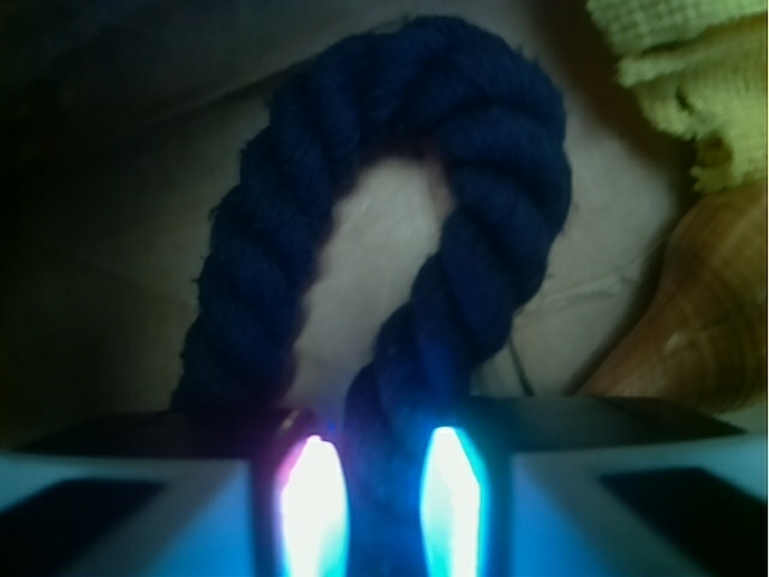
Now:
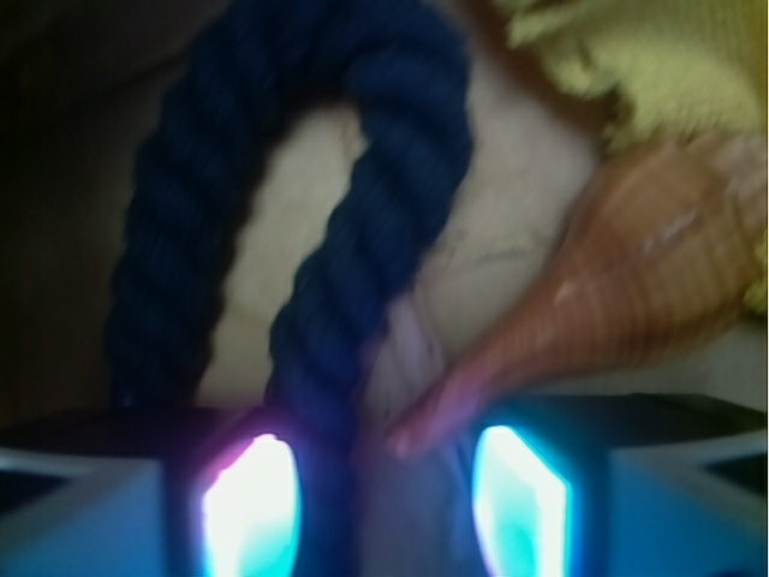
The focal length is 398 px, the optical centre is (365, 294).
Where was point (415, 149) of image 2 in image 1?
moved
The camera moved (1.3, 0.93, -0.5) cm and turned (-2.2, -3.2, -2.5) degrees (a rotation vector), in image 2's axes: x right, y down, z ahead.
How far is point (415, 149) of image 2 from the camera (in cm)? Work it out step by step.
In image 1: it moved, so can't triangulate
Depth ≈ 6.6 cm
